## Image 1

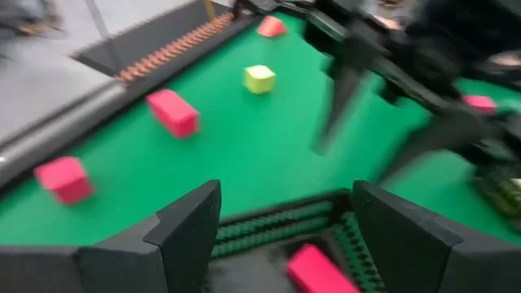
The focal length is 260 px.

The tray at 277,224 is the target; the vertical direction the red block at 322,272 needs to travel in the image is up.
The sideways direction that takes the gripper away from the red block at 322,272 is left.
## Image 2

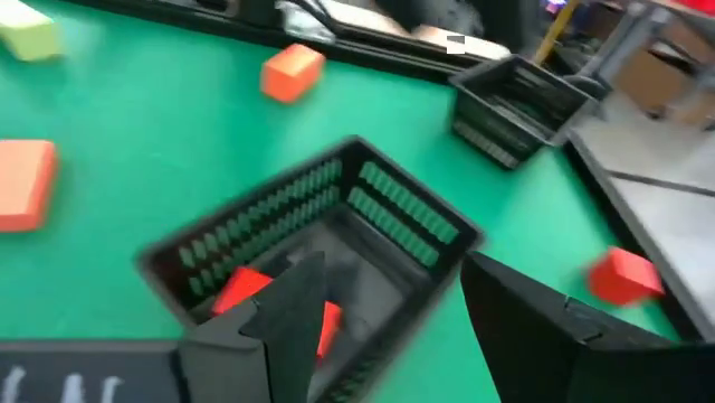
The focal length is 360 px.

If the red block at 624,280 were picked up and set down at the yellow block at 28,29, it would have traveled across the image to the left.
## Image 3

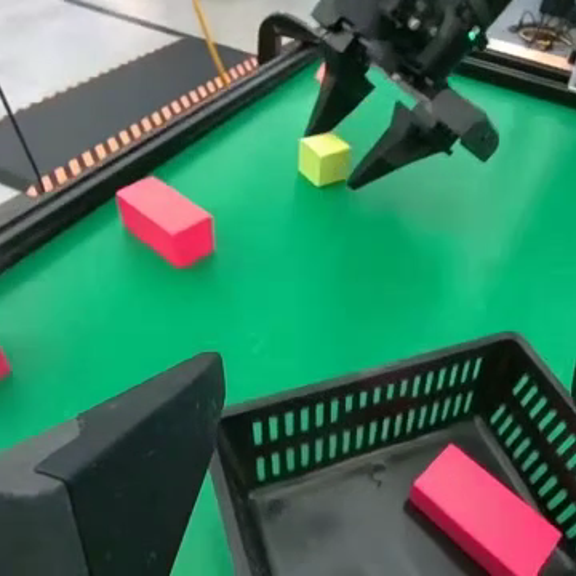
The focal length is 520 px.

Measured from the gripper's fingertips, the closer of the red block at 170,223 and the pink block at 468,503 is the pink block.
